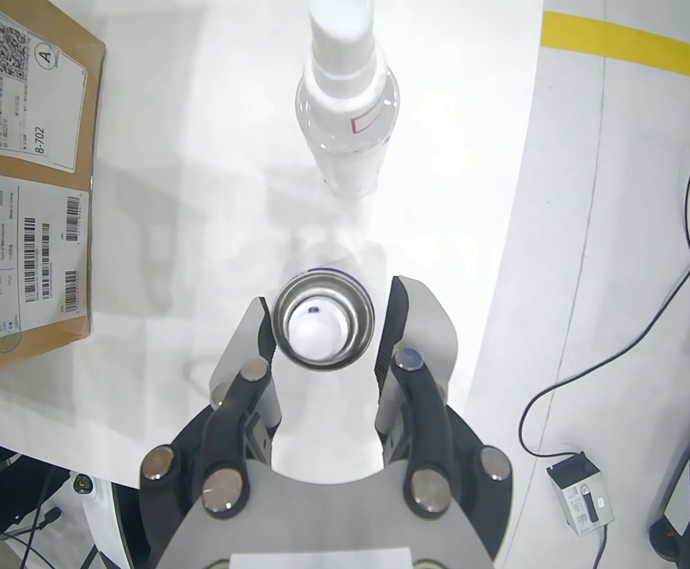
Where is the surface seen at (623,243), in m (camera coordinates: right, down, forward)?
(0.847, -0.124, 0.841)

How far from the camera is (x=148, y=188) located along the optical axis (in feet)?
0.688

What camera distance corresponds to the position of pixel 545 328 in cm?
86.1

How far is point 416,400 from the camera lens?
0.072 m

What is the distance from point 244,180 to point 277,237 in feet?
0.159

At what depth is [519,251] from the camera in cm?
83.8

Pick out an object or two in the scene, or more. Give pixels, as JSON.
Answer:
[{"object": "metal can", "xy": [323, 327]}, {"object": "clear spray bottle", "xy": [349, 114]}]

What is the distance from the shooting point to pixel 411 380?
0.076 meters

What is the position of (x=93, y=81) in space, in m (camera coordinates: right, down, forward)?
(-0.185, -0.150, 0.189)

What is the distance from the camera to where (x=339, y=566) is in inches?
2.13

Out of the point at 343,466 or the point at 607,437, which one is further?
the point at 607,437

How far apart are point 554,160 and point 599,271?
0.365 metres

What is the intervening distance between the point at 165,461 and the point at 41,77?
0.790 ft

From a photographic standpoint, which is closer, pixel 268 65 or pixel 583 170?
pixel 268 65

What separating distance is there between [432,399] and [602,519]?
1.283m

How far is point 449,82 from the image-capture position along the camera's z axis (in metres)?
0.190

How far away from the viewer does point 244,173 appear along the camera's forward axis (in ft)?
0.674

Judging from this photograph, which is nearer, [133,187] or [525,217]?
[133,187]
